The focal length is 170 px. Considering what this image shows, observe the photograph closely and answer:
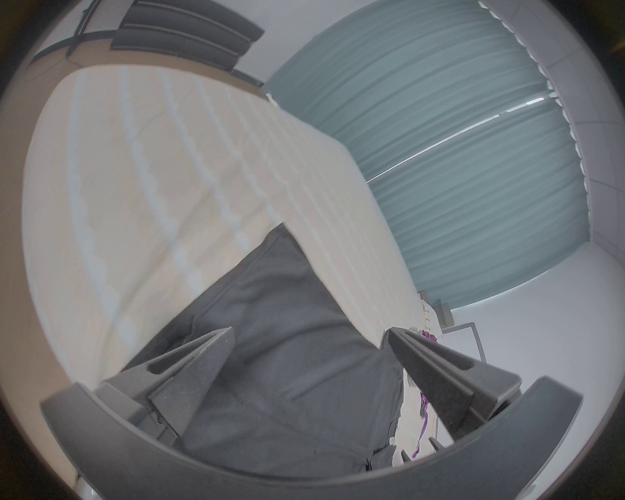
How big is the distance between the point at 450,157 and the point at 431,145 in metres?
0.192

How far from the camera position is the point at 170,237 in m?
0.135

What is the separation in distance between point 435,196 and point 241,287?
5.425 ft

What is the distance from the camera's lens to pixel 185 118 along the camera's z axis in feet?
0.587

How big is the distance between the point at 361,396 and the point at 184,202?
0.432 meters

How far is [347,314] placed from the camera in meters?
0.334

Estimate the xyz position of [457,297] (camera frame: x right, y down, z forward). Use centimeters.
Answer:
(156.1, 50.4, 142.8)

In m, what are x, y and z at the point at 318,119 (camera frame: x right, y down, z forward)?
(0.064, -1.306, 1.429)

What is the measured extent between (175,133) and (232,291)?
0.228 m

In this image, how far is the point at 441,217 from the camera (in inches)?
50.25

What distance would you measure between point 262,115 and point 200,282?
1.467ft

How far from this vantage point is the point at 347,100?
1240 millimetres

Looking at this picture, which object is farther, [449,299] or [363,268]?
[449,299]

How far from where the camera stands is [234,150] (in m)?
0.246

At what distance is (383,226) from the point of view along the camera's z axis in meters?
1.021

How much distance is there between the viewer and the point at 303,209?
0.342m

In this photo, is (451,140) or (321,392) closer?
(321,392)

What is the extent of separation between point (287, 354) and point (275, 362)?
2.0 cm

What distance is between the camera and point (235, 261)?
0.616 feet

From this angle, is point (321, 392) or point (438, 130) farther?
point (438, 130)

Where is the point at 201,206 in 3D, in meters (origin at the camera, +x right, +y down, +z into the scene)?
(-0.128, -0.051, 0.172)

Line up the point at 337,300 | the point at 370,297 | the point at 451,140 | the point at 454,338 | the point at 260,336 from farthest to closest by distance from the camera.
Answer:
the point at 454,338 → the point at 451,140 → the point at 370,297 → the point at 337,300 → the point at 260,336

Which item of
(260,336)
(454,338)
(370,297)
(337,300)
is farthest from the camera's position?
(454,338)
